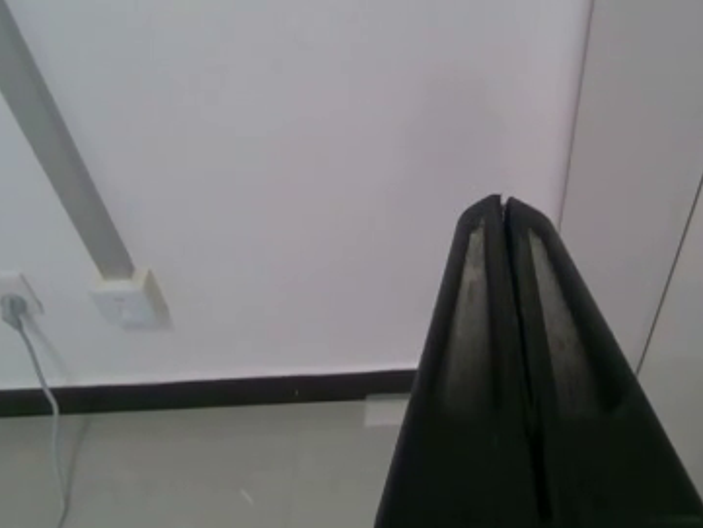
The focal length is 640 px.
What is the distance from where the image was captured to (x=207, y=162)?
840 millimetres

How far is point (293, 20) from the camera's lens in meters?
0.70

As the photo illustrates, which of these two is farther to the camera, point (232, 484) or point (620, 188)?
point (232, 484)

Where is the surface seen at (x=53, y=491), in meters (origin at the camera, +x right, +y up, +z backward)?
(-0.488, -0.378, -1.156)

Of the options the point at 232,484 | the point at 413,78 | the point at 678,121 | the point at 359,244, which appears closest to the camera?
the point at 678,121

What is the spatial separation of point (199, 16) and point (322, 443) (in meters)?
0.73

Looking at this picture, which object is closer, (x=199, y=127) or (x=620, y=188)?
(x=620, y=188)

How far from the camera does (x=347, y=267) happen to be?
37.89 inches

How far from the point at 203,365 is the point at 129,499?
0.24m

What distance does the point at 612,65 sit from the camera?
0.59m

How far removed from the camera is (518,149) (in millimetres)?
792

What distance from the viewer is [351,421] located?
1.16m

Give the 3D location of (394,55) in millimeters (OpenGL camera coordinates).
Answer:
(49, 236, -718)

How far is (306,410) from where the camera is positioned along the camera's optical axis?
46.65 inches

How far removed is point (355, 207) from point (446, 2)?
0.30m

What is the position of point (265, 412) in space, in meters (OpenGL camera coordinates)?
(-0.149, -0.266, -1.193)

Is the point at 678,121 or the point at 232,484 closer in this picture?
the point at 678,121

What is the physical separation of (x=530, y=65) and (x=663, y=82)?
0.850 feet

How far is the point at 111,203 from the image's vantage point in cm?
89.7

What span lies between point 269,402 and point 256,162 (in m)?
0.52

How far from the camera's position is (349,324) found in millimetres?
1055

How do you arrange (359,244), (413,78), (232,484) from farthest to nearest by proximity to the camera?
(232,484)
(359,244)
(413,78)

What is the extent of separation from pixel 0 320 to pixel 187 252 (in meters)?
0.35
